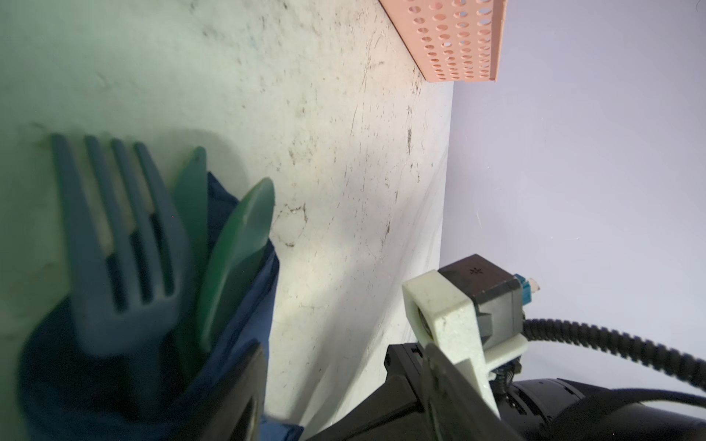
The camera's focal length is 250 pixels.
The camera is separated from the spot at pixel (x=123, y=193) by 64 millimetres.
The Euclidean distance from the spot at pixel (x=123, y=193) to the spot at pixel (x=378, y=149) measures 177 millimetres.
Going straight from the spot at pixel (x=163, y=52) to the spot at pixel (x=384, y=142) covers 175 millimetres.
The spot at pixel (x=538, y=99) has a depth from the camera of 550 millimetres.
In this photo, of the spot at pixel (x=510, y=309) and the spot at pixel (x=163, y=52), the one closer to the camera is the spot at pixel (x=163, y=52).
